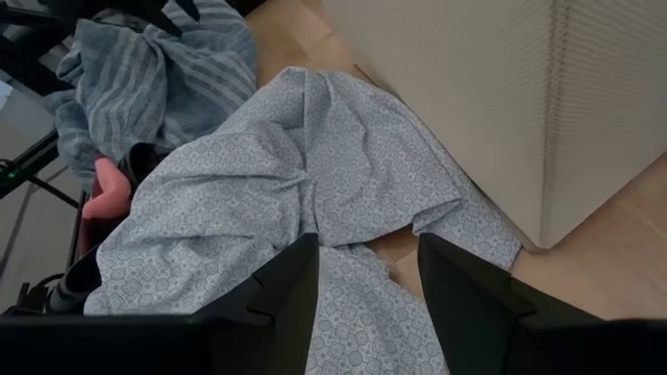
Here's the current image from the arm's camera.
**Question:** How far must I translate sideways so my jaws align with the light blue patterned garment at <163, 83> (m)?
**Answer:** 0.227 m left

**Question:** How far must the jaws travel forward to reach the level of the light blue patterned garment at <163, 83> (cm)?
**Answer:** about 34.4 cm

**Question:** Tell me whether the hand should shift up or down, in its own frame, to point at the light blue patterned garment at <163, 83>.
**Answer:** up

